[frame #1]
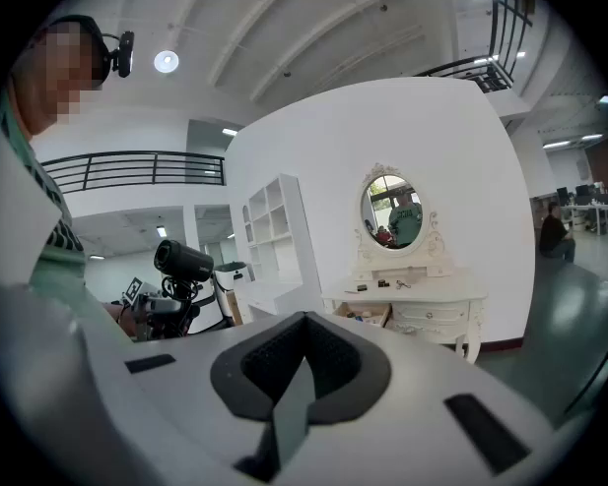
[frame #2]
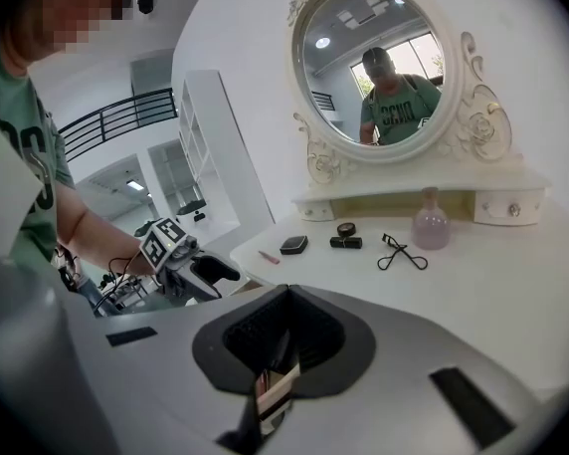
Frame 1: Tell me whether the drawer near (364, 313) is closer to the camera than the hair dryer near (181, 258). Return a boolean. false
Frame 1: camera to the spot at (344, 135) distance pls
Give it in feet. 4 feet
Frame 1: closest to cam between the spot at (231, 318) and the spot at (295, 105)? the spot at (295, 105)
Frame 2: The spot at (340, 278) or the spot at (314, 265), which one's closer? the spot at (340, 278)
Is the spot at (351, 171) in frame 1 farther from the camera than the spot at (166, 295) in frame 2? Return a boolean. true
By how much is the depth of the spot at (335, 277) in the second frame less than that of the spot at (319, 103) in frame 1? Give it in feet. 3 feet
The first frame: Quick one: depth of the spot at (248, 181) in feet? 8 feet
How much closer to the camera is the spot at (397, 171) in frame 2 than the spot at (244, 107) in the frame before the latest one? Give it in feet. 11 feet
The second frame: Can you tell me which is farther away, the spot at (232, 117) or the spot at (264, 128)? the spot at (232, 117)
